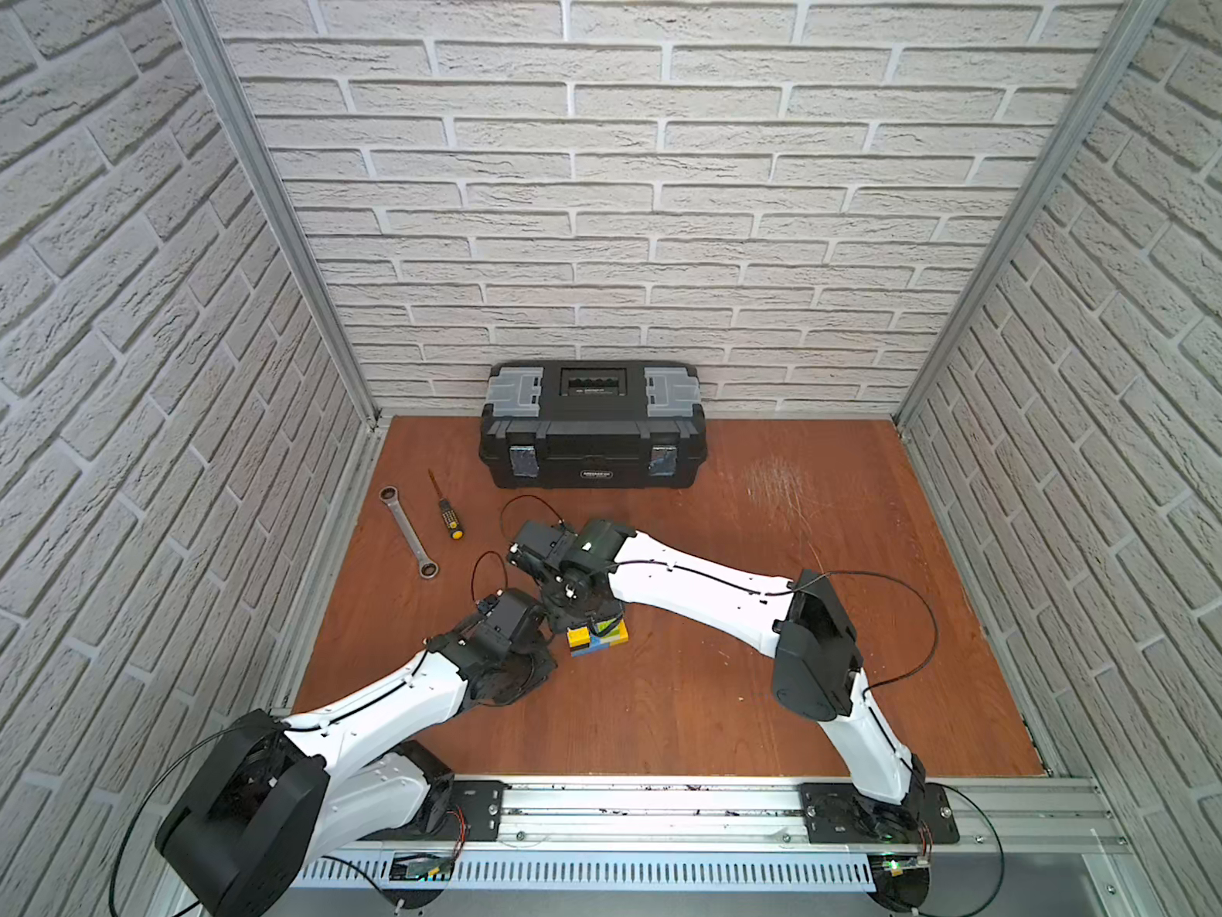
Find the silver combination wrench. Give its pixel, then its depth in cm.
(427, 568), 98.6 cm
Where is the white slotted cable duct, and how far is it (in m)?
(370, 871), 0.716 m
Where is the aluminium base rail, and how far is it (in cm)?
(553, 817), 77.1 cm
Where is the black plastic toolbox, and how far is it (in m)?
(546, 424), 0.970 m
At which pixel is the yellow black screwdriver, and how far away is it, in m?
(450, 519), 1.025 m
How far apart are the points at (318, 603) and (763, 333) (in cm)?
96.5
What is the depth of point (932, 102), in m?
0.80
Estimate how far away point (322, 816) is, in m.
0.43
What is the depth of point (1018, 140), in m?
0.83
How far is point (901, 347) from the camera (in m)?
1.14
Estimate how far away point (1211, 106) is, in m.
0.63
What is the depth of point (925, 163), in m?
0.86
